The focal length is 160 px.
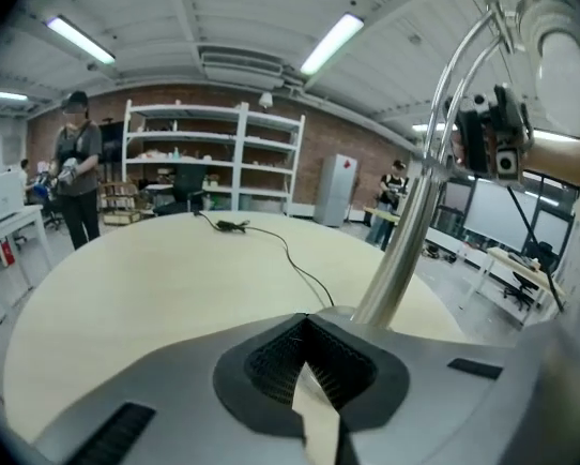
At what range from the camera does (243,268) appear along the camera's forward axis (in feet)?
1.128

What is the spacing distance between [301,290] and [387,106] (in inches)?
161.50

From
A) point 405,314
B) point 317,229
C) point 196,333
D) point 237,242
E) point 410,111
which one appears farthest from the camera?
point 410,111

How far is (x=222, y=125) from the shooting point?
2.582m

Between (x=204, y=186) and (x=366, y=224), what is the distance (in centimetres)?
399.3

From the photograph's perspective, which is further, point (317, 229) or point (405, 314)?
point (317, 229)

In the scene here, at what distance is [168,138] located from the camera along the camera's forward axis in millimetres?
2261

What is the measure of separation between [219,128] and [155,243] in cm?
308.2

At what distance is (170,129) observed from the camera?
1.961m

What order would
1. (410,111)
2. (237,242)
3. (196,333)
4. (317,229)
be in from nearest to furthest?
(196,333), (237,242), (317,229), (410,111)

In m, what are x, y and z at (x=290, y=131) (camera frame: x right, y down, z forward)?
(-0.018, -1.981, 2.874)

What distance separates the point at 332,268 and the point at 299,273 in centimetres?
9.6

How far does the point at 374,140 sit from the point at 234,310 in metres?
4.652

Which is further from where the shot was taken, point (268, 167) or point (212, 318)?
point (268, 167)

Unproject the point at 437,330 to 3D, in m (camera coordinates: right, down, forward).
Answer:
(0.264, 0.180, 0.197)

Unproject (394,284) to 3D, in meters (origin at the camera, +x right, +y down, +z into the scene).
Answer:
(0.105, 0.053, 0.140)

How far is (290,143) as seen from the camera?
3.021 m

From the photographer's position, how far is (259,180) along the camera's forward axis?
319.2 centimetres

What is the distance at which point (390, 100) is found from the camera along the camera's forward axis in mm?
2278

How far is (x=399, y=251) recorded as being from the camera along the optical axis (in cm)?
14.3

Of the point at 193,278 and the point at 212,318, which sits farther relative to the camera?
the point at 193,278

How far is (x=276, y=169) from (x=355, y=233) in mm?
2127

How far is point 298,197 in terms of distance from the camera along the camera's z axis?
140.70 inches
